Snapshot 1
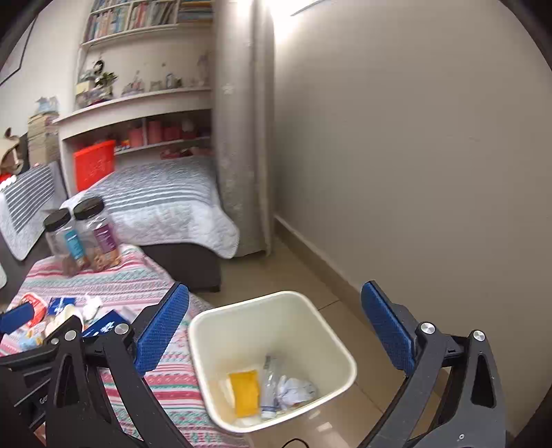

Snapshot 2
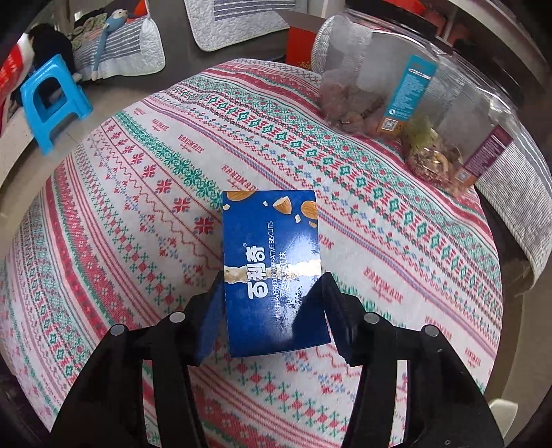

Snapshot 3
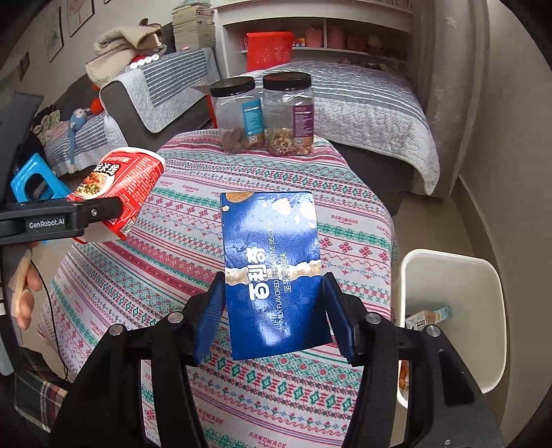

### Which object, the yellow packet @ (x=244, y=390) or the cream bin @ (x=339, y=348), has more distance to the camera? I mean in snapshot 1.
The yellow packet

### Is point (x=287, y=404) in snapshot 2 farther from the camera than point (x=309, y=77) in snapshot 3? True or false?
False

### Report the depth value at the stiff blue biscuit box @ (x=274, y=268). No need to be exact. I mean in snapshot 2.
Approx. 109 mm

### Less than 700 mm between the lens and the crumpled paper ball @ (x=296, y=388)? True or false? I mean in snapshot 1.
True

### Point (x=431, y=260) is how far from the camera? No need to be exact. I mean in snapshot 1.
Approx. 397 mm

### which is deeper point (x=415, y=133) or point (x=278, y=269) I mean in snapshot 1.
Point (x=278, y=269)

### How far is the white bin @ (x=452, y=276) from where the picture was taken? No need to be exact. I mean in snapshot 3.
Approx. 263 mm

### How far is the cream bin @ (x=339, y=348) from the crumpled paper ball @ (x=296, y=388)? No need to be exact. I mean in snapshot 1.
Approx. 190 mm

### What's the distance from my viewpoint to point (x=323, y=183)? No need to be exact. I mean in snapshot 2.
Approx. 177 mm

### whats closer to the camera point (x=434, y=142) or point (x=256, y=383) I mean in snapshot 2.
Point (x=256, y=383)

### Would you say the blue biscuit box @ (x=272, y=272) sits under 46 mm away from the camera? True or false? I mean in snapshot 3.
False

